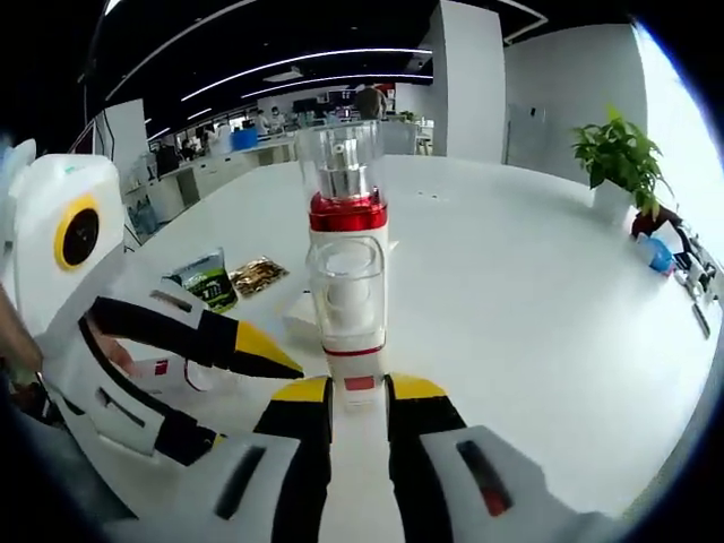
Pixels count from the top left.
<question>If you measured straight from the point at (535, 230) to the point at (230, 235) with a ruler, what would you get, in centimetres? Tell me briefly.</question>
<answer>Looks like 56.0 cm.</answer>
<question>Going by depth from the camera, is the point at (230, 235) the nearer one relative to the point at (291, 284)? (Y/N)</question>
<answer>N.</answer>
<question>How much distance separates the camera from the point at (439, 125), in centimetres? Tell me briefly.</question>
<answer>It's roughly 225.0 cm from the lens.</answer>
<question>depth check: the point at (534, 367) vs the point at (535, 230), which is farther
Tell me briefly.</question>
<answer>It would be the point at (535, 230).</answer>
<question>How far does the point at (437, 339) lie from the point of view of this shot, in centimetres? Tell me briefly.</question>
<answer>Looks like 19.1 cm.</answer>
